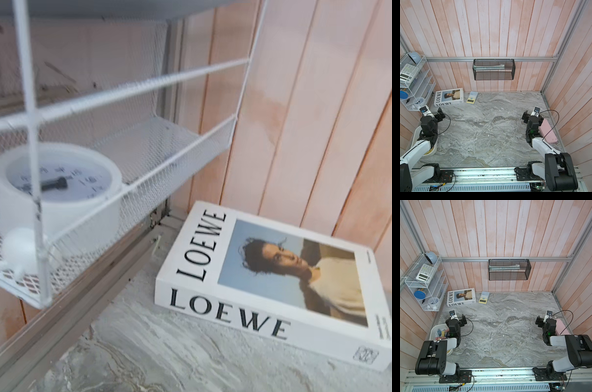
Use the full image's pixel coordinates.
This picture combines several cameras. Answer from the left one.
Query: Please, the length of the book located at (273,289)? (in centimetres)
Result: Approx. 25.9 centimetres
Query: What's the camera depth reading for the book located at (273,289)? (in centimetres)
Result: Approx. 36.7 centimetres
